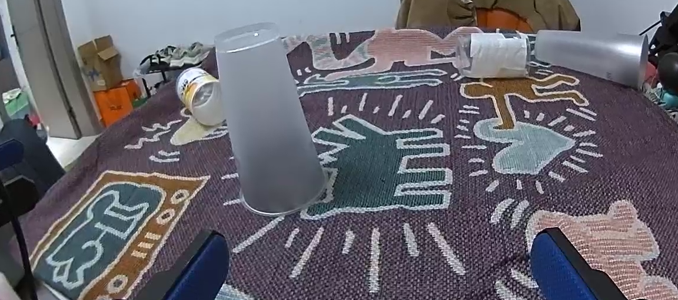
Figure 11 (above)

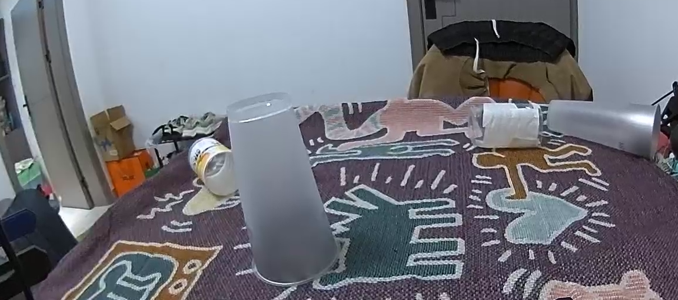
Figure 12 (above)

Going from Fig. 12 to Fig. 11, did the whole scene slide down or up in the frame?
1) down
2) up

2

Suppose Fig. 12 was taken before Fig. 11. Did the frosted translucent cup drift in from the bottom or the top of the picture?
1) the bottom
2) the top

1

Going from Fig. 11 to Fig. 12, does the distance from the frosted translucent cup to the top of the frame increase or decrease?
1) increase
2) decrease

1

